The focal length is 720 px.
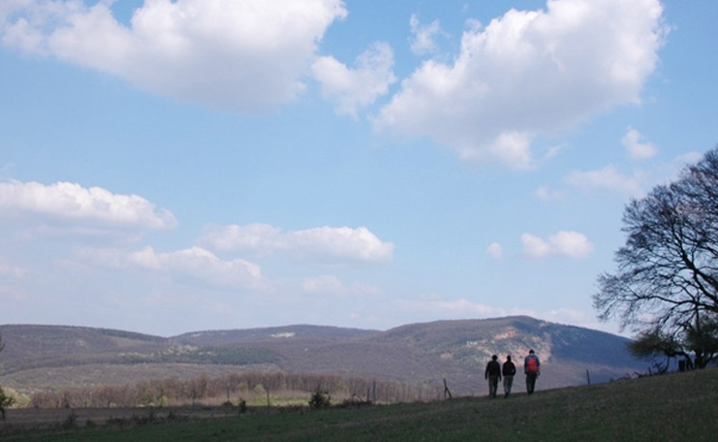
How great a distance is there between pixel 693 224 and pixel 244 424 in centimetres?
3086

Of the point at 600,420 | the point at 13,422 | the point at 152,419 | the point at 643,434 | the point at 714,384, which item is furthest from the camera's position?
the point at 13,422

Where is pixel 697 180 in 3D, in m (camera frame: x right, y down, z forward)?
(22.27, -2.65, 47.19)

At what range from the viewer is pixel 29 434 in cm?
3781

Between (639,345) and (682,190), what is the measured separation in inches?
453

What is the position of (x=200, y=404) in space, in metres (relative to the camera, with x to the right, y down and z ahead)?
(-14.84, 17.15, 66.96)

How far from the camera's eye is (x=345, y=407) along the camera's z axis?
43.3 meters

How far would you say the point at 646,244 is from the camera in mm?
47428

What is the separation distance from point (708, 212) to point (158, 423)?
36.0 metres

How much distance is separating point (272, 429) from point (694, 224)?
30874 millimetres

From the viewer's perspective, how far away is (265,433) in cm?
2889

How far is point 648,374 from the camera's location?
4423 cm

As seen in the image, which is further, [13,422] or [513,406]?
[13,422]

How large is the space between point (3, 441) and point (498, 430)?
25882 mm

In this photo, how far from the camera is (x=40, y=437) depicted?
35527 mm

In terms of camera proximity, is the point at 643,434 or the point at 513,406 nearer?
the point at 643,434

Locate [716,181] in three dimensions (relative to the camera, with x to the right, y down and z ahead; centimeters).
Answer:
(2313, -254, 4634)

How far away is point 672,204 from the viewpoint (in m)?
47.6

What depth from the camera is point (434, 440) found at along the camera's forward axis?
67.0ft

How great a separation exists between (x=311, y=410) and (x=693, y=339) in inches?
992

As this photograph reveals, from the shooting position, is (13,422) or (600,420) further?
(13,422)

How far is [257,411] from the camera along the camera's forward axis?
46.4 m

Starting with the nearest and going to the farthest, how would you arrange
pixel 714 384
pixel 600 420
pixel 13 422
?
pixel 600 420 < pixel 714 384 < pixel 13 422
